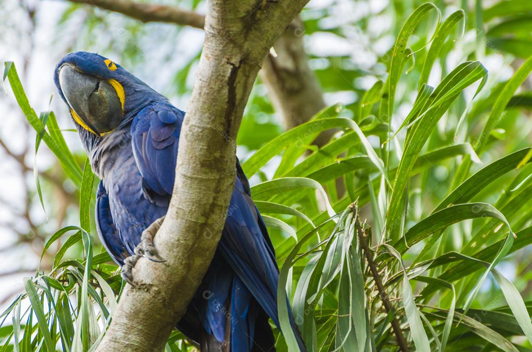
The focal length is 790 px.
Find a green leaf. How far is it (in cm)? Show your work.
Location: (424, 132)
Edges: (386, 227), (464, 63)
Size in the image = sqrt((464 - 386)**2 + (227 - 63)**2) = 182 px
Real size ~ 30.0 cm
Depth = focal length * real size / size in the image = 790 * 30.0 / 182 = 130.2 cm
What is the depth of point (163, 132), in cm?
140.0
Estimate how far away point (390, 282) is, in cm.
128.1
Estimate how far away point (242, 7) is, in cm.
101.7
